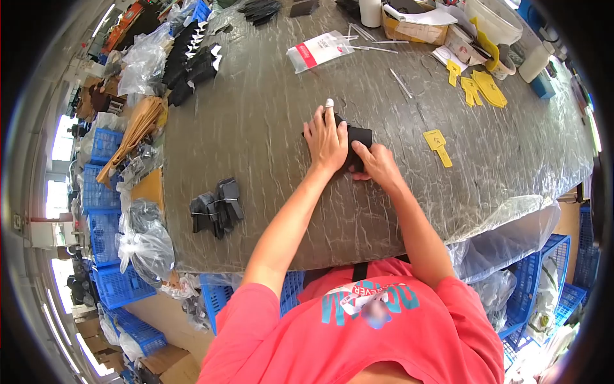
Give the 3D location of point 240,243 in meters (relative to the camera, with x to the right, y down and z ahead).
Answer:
(-0.168, 0.108, 0.477)

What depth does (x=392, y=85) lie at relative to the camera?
39.5cm

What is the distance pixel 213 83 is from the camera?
544 mm

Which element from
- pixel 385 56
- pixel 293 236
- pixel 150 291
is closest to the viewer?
pixel 293 236

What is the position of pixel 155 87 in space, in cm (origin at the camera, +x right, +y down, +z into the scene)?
(-72.8, -54.9, 62.2)

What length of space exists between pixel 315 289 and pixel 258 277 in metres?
0.216

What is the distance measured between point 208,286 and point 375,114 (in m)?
0.937

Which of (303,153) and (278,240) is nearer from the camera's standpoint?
(278,240)

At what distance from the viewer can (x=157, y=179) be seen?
1.969ft

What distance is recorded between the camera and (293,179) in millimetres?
450

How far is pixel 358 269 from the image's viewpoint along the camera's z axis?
42.2 cm

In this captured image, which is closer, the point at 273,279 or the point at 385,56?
the point at 273,279

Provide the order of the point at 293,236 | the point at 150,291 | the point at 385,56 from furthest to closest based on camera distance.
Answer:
the point at 150,291, the point at 385,56, the point at 293,236

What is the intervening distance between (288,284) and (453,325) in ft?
2.268

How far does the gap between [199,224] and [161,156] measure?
0.370 meters

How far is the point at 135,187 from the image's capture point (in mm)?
666

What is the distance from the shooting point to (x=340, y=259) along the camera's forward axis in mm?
408

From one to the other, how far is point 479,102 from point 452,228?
1.160ft

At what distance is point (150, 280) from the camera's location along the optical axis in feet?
1.808

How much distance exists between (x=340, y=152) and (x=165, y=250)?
60.6 centimetres

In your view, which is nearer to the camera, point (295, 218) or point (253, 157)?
point (295, 218)

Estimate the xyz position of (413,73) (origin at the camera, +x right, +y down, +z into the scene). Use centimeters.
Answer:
(28.1, -33.3, 37.6)

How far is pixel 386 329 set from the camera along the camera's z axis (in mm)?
191
